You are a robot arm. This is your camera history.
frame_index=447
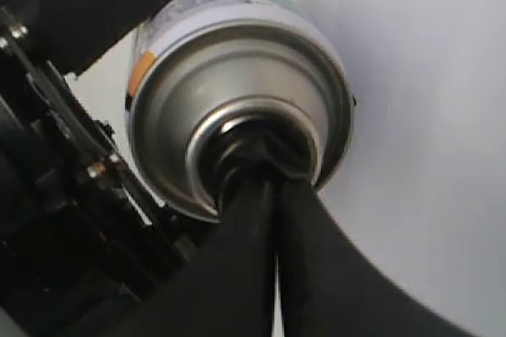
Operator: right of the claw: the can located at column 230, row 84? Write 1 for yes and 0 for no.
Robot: 0
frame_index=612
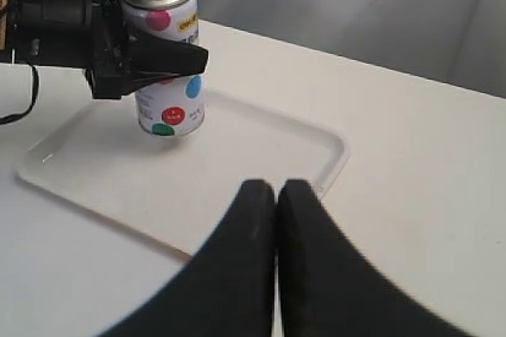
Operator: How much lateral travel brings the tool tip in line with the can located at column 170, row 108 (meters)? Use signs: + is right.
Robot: -0.078
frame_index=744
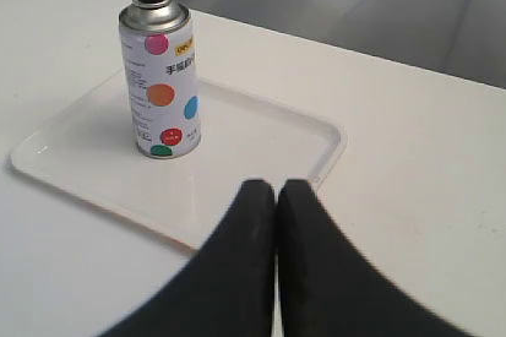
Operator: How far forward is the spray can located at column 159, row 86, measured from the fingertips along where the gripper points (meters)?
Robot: 0.358
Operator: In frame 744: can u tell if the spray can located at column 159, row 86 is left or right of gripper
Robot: left
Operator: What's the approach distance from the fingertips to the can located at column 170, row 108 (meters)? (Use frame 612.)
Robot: 0.365
